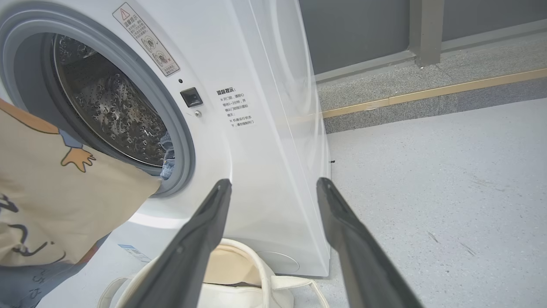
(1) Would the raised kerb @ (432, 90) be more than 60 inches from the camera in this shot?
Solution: no
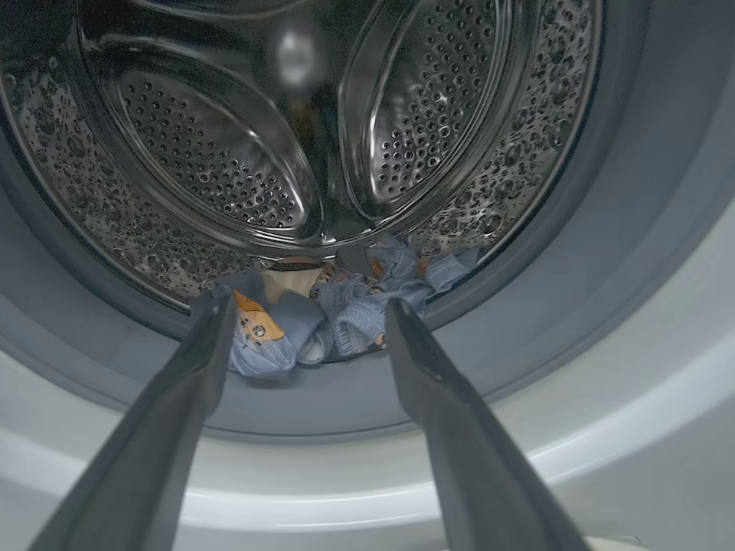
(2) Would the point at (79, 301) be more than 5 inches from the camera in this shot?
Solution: yes
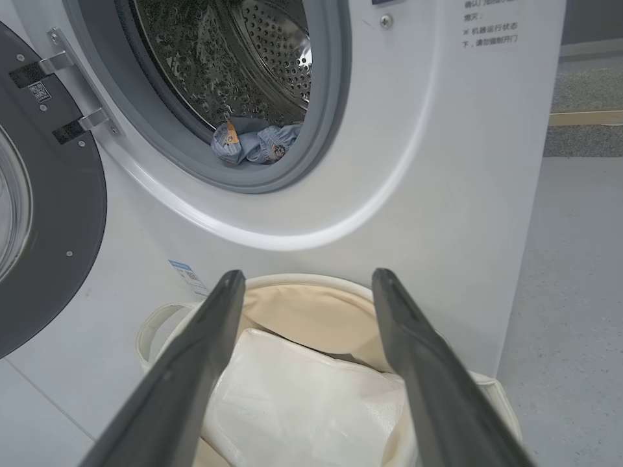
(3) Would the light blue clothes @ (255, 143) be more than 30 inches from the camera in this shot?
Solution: no
